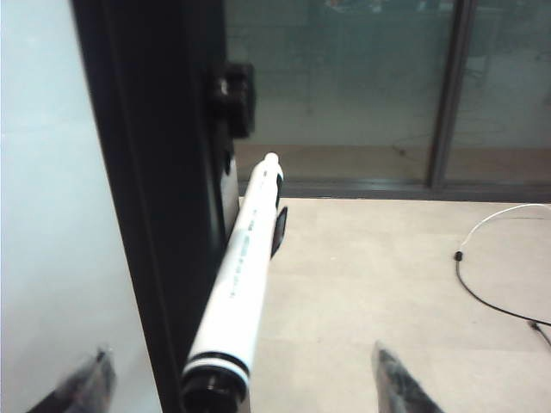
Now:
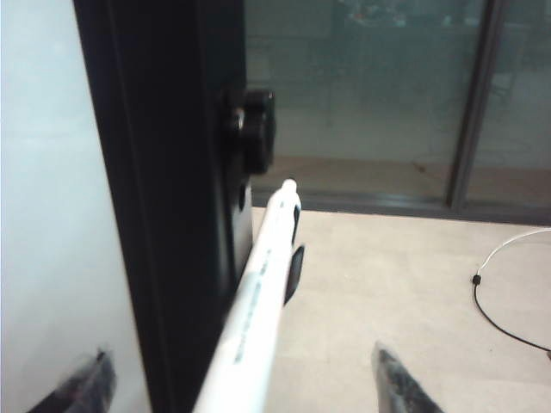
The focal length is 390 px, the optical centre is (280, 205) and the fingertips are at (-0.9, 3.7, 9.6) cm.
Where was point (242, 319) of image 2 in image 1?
[234, 265]
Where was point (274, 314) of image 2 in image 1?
[265, 263]
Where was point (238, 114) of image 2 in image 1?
[221, 83]
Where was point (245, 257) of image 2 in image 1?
[233, 219]
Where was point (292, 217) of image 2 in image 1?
[275, 184]
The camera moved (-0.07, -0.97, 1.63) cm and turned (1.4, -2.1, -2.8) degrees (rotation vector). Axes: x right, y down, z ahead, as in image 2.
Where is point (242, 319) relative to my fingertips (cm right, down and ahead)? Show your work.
Same point in image 1: (234, 265)
Lens distortion: small
With the camera's turn undone = (234, 265) rotated by (-1.4, 2.1, 2.8) degrees = (245, 273)
Shift in y = 273 - 319 = -46 px
Pixels from centre = 273 - 205 = 68 px
Depth = (focal length * move down - pixels from centre * move ahead) / shift = (390 * (-0.97) - 68 * 1.63) / (-46) = (-378.3 - 110.84) / (-46) = -489.14 / (-46) = 10.6 cm
Right of the camera = (x - centre x) * depth / focal length = (242 - 280) * 10.6 / 390 = -1.0 cm
Down from the camera = (y - centre y) * depth / focal length = (319 - 205) * 10.6 / 390 = 3.1 cm
From the fingertips = (right, down, depth) - fingertips = (-1.0, 3.1, 10.6) - (-0.9, 3.7, 9.6) = (-0.1, -0.6, 1.0) cm
Between the fingers? maybe
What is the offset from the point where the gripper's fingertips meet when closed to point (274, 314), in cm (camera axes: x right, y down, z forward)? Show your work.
Same point in image 1: (265, 263)
Lens distortion: small
With the camera's turn undone = (265, 263) rotated by (-1.4, 2.1, 2.8) degrees = (276, 272)
Shift in y = 272 - 314 = -42 px
Pixels from centre = 272 - 205 = 67 px
Depth = (focal length * move down - pixels from centre * move ahead) / shift = (390 * (-0.97) - 67 * 1.63) / (-42) = (-378.3 - 109.21) / (-42) = -487.51 / (-42) = 11.6 cm
Right of the camera = (x - centre x) * depth / focal length = (274 - 280) * 11.6 / 390 = -0.2 cm
Down from the camera = (y - centre y) * depth / focal length = (314 - 205) * 11.6 / 390 = 3.2 cm
From the fingertips = (right, down, depth) - fingertips = (-0.2, 3.2, 11.6) - (-0.9, 3.7, 9.6) = (0.7, -0.5, 2.0) cm
Between the fingers? no
